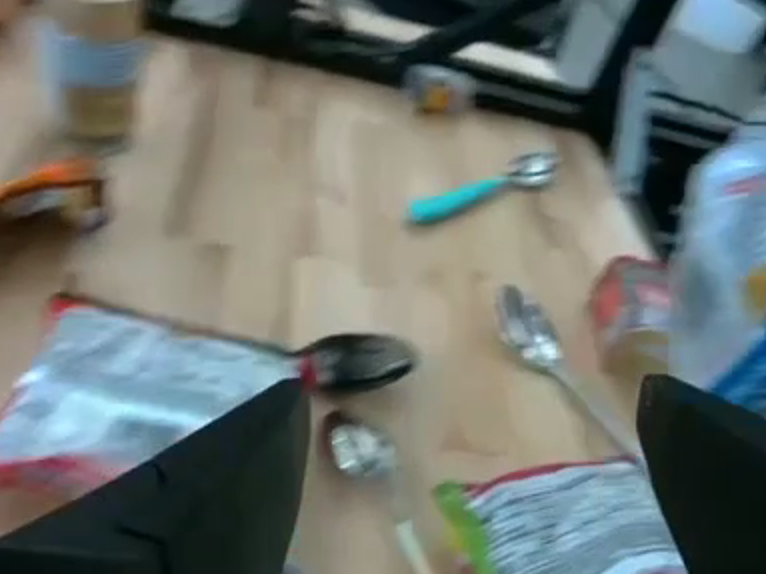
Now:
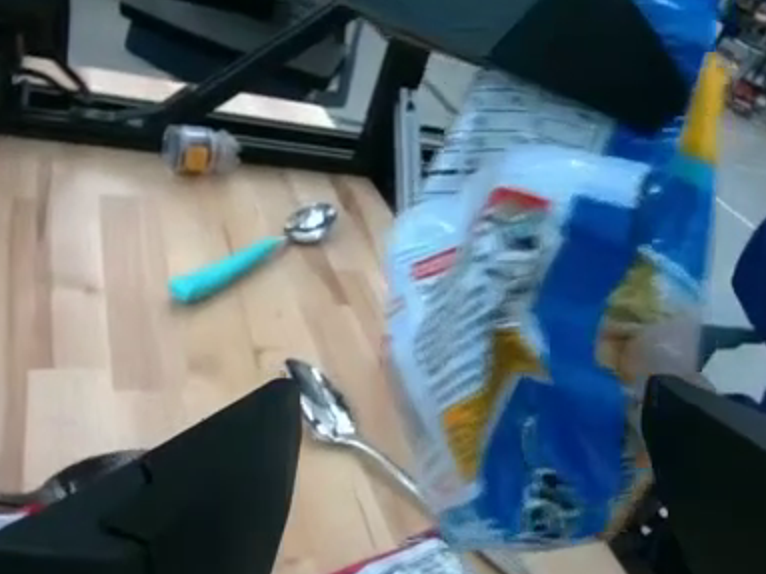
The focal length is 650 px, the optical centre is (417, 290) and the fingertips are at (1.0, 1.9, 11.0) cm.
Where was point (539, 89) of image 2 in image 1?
out of view
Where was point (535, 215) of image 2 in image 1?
out of view
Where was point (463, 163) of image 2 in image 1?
out of view
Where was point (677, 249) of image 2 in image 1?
out of view
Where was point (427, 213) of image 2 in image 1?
[742, 148]
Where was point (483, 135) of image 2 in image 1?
out of view
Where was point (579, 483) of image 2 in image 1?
out of view
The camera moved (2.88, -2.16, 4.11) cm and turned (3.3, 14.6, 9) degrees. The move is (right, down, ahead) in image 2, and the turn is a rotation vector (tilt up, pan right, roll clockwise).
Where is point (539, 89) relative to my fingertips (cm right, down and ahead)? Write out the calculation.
Match in image 1: out of view, so can't triangulate
Depth by eye: about 12.7 cm
Right of the camera = (x - centre x) * depth / focal length = (539 - 417) * 12.7 / 650 = 2.4 cm
Down from the camera = (y - centre y) * depth / focal length = (89 - 290) * 12.7 / 650 = -3.9 cm
Offset = (right, down, depth) - fingertips = (2.4, -3.9, 12.7) - (1.0, 1.9, 11.0) = (1.4, -5.8, 1.7) cm
If I closed now, would that point be between the fingertips? no
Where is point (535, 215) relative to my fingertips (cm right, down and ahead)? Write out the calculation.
Match in image 1: out of view, so can't triangulate
Depth by eye: about 11.6 cm
Right of the camera = (x - centre x) * depth / focal length = (535 - 417) * 11.6 / 650 = 2.1 cm
Down from the camera = (y - centre y) * depth / focal length = (215 - 290) * 11.6 / 650 = -1.3 cm
Offset = (right, down, depth) - fingertips = (2.1, -1.3, 11.6) - (1.0, 1.9, 11.0) = (1.1, -3.2, 0.6) cm
If I closed now, would that point be between the fingertips? no
